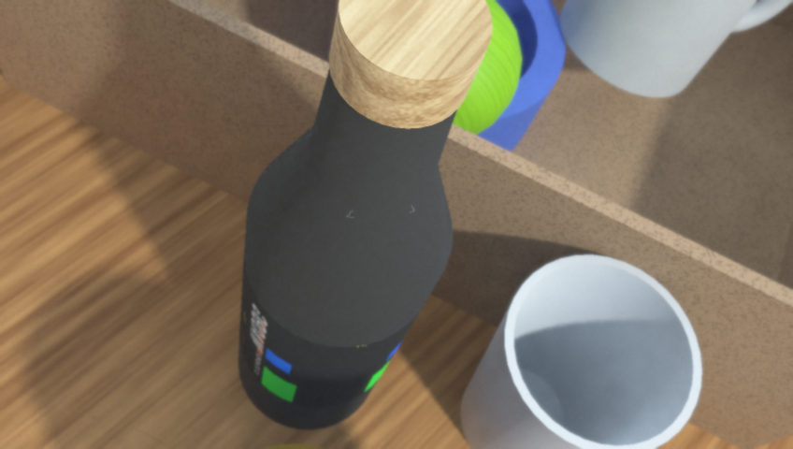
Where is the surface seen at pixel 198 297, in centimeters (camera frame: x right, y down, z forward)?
(-8.6, 3.2, 37.1)

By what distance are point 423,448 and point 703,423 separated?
0.13 metres

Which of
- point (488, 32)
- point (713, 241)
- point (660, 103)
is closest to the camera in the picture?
point (488, 32)

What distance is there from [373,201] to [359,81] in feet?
0.14

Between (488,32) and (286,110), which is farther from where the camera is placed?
(286,110)

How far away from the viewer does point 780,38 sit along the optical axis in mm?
499

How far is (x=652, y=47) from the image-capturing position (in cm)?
37.4

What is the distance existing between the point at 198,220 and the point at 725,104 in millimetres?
290

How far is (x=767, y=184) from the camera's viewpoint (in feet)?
1.48

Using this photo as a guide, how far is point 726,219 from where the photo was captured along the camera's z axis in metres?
0.44

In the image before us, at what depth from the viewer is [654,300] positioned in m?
0.30

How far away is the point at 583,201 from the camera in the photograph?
0.935ft

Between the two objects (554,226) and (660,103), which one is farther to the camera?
(660,103)

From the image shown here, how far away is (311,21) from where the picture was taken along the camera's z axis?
0.44 metres

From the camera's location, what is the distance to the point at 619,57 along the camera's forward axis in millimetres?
383

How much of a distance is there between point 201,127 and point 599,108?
0.21m

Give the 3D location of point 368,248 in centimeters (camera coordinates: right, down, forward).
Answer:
(-0.7, 0.6, 21.3)
